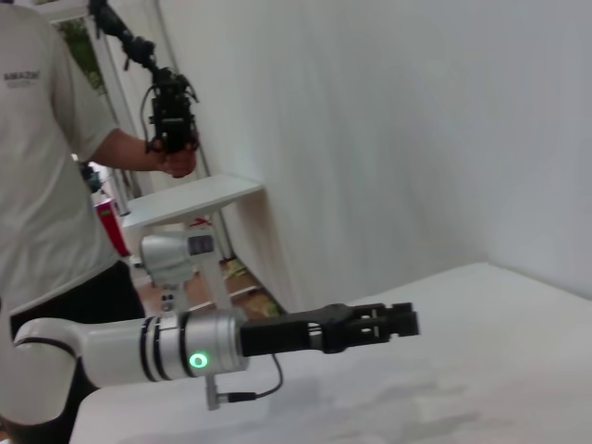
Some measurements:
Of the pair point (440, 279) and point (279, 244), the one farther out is point (279, 244).
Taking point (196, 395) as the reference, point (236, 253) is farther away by 2.758 m.
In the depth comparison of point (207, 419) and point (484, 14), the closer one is point (207, 419).
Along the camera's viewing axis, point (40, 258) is 0.992 m out.
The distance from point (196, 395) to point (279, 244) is 1.496 m.
